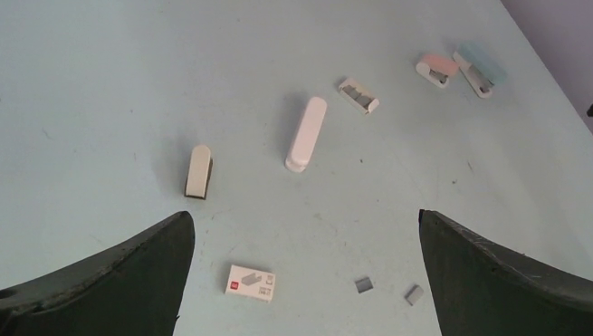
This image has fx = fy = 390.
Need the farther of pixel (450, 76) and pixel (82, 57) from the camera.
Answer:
pixel (450, 76)
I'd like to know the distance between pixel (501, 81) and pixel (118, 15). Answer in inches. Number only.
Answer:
24.8
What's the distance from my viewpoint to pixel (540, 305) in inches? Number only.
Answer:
2.7
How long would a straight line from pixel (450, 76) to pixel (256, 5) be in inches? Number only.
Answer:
13.8
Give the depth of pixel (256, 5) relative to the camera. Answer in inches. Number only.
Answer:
26.0
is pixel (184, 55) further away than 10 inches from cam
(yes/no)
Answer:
Yes.
